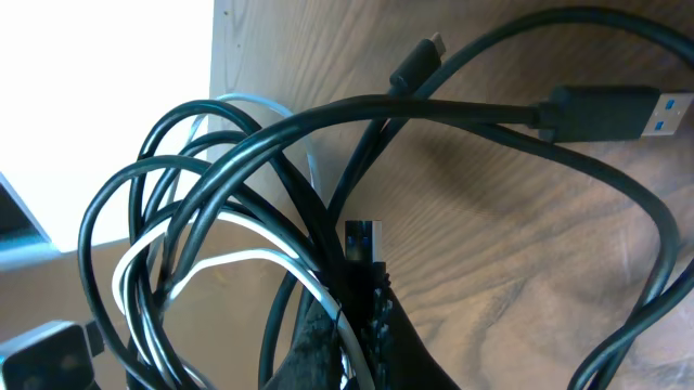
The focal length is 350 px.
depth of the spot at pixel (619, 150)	132 millimetres
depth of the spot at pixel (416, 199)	235 millimetres
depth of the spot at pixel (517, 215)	174 millimetres
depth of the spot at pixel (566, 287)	161 millimetres
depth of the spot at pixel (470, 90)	183 millimetres
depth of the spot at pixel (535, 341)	180 millimetres
